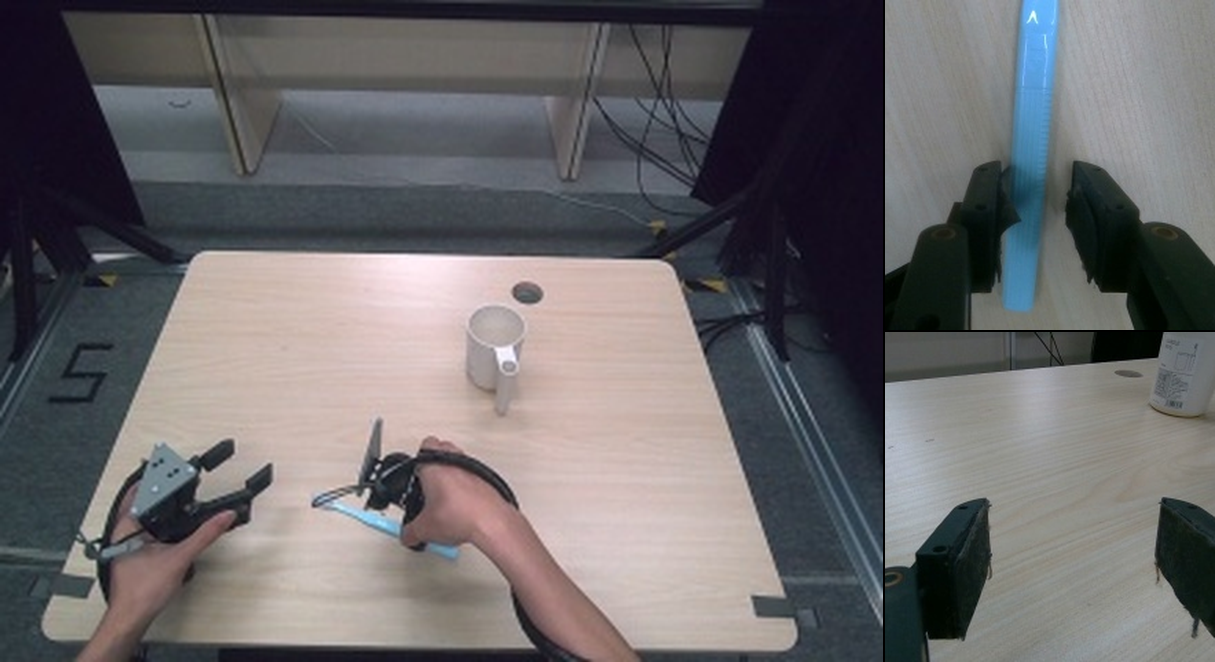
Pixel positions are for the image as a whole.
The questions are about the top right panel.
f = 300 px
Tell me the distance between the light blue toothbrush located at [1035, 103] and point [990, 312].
8.8 centimeters.
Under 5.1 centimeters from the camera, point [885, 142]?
No.
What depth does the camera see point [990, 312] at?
12.2 centimeters.
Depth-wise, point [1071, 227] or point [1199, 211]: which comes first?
Point [1071, 227].
